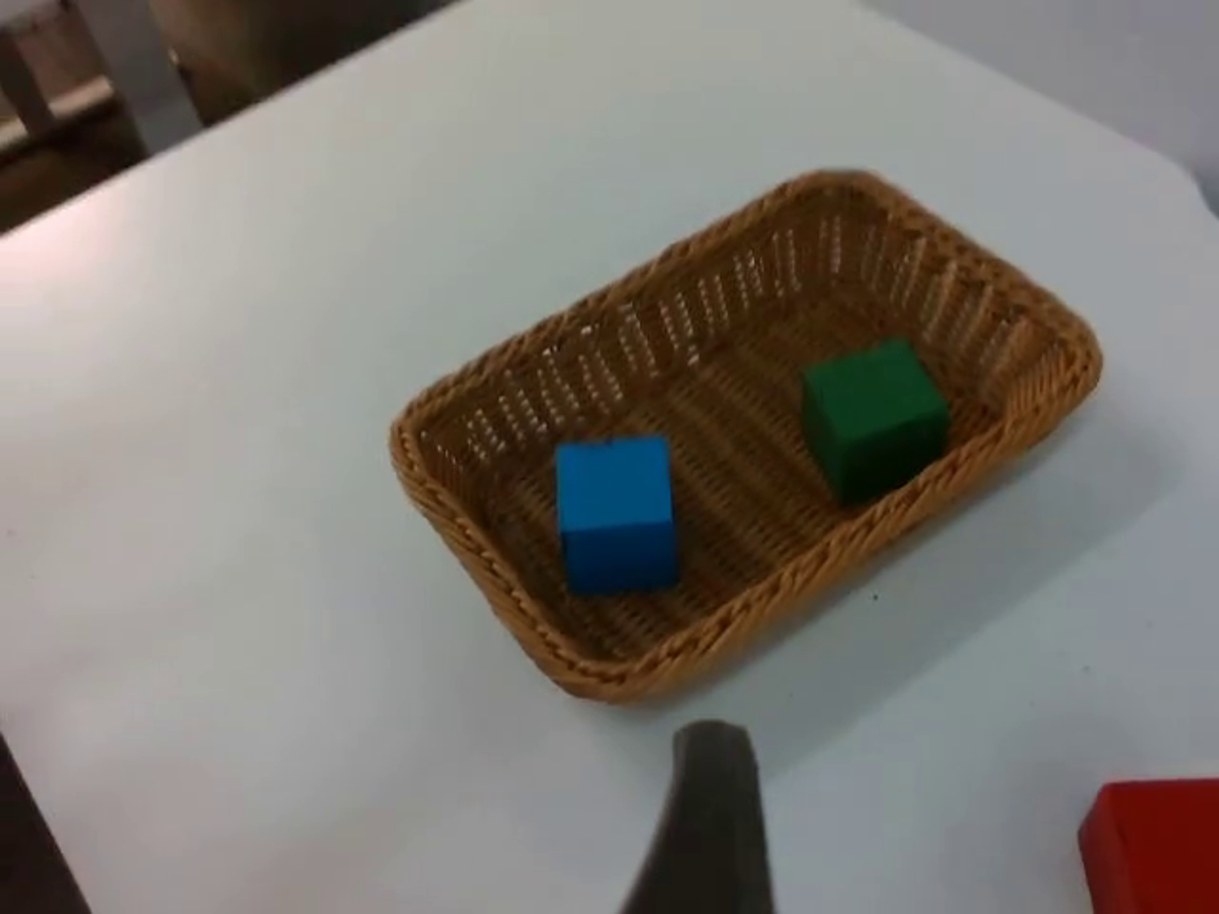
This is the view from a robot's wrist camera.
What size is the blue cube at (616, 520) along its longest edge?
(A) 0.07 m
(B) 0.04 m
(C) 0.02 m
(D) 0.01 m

A

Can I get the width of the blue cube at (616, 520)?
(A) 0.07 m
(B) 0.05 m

B

